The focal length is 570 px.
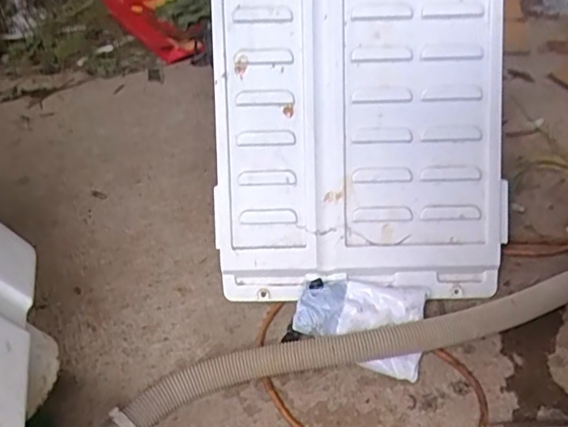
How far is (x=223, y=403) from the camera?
648 millimetres

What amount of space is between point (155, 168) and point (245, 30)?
1.165 feet

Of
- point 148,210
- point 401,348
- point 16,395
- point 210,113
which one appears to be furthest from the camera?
point 210,113

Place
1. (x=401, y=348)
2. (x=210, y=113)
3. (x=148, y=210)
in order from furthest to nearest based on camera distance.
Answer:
1. (x=210, y=113)
2. (x=148, y=210)
3. (x=401, y=348)

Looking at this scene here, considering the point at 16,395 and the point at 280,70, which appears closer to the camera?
the point at 16,395

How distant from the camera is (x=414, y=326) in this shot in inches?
25.67

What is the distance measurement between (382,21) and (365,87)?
81mm

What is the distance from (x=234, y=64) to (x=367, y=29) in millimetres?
169

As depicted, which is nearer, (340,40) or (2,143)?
(340,40)

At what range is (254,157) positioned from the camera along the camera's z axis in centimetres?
71.0

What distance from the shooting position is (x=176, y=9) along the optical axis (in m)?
1.394

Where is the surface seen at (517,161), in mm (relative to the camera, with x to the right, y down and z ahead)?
(368, -82, 890)

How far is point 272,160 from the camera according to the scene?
713 mm

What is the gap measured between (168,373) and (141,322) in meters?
0.088

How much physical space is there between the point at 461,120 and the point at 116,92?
0.762 m

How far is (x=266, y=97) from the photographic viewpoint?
2.290 feet

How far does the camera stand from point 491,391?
24.81 inches

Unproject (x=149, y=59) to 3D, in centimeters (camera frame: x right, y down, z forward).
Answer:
(-29.9, -34.2, 125.7)

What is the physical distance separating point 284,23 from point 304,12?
0.027 m

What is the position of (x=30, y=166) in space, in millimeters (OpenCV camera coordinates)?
(-436, -81, 976)

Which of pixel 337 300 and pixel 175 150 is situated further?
pixel 175 150

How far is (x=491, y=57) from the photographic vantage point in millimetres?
684

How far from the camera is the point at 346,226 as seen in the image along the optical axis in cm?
71.8
